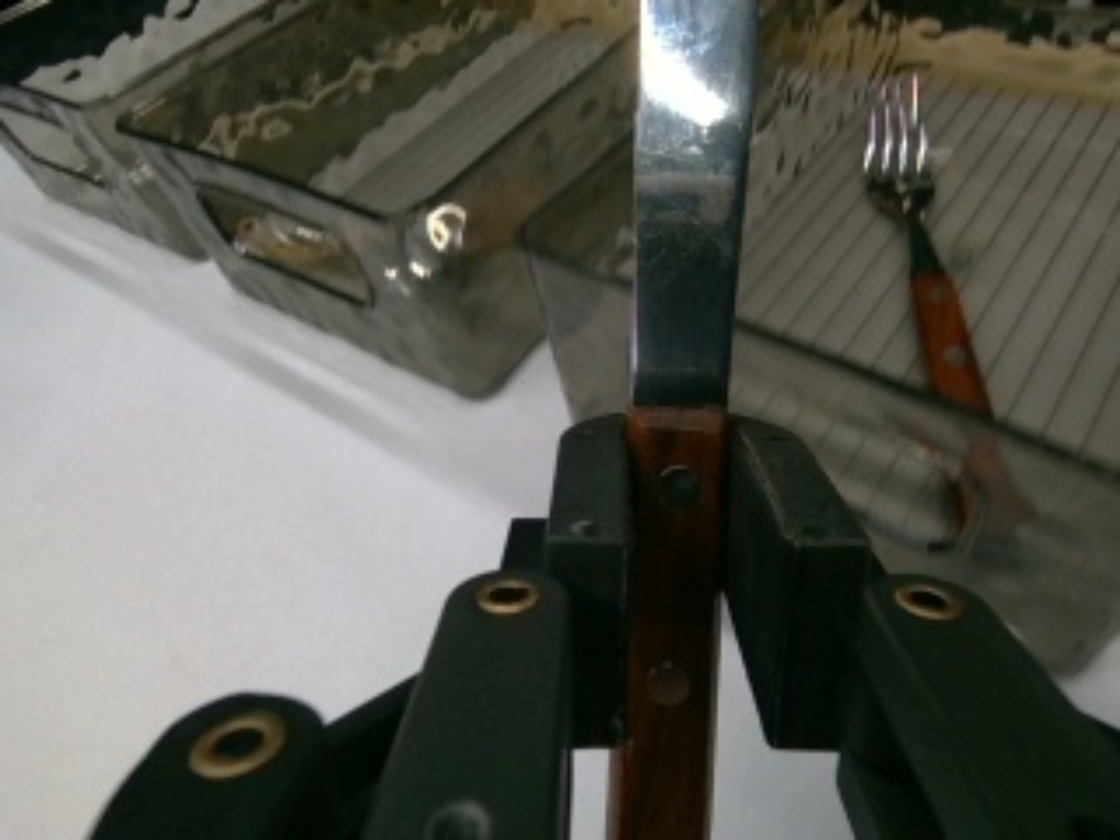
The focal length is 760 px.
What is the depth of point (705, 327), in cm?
8.2
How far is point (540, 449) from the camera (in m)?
0.241
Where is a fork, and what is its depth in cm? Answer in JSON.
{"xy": [901, 176], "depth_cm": 29.3}
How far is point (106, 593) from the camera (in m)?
0.235
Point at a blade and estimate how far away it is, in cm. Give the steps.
Pixel: (694, 120)
Edge pixels: (639, 200), (741, 204)
Size in the image = √((741 − 639)² + (204 − 200)²) = 102 px
True size ≈ 1.1 cm
Depth = focal length × true size / size in the image = 760 × 1.1 / 102 = 8.2 cm
